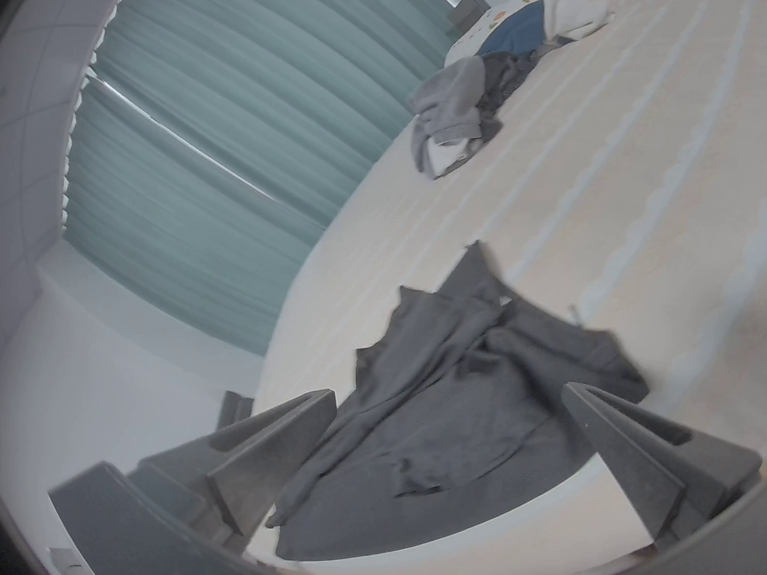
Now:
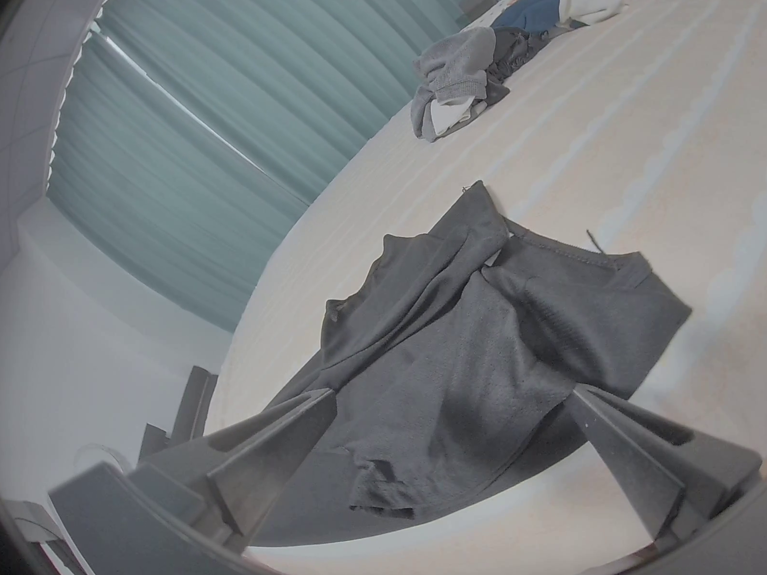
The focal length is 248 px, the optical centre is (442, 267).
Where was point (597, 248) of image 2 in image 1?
[577, 322]
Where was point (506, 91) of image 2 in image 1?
[499, 125]
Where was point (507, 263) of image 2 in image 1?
[506, 325]
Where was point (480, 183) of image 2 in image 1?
[478, 244]
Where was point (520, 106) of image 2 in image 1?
[512, 147]
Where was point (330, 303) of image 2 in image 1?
[358, 351]
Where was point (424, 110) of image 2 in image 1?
[423, 148]
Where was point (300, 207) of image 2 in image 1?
[314, 231]
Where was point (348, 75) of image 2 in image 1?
[347, 101]
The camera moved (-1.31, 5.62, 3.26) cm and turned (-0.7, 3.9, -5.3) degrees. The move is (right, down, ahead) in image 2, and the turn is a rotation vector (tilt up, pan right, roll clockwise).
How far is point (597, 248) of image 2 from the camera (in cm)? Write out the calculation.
Same point in image 1: (577, 322)
Lens distortion: too large to triangulate
Estimated depth ≈ 13.7 cm
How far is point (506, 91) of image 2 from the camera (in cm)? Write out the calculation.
Same point in image 1: (499, 125)
Lens distortion: too large to triangulate
Estimated depth ≈ 35.1 cm
